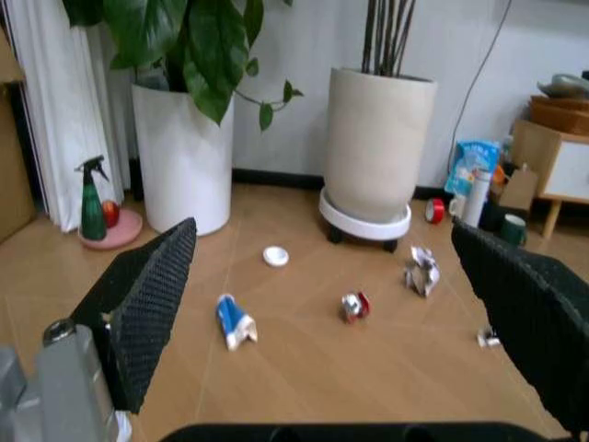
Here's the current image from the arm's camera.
the spot at pixel (502, 94) range from camera	1.50 m
the spot at pixel (471, 178) depth	1.45 m
line length the spot at pixel (294, 52) to the spot at pixel (432, 210)	0.88 m
the spot at pixel (373, 192) distance from viewpoint	1.08 m
the spot at pixel (154, 44) depth (from camera)	0.77 m
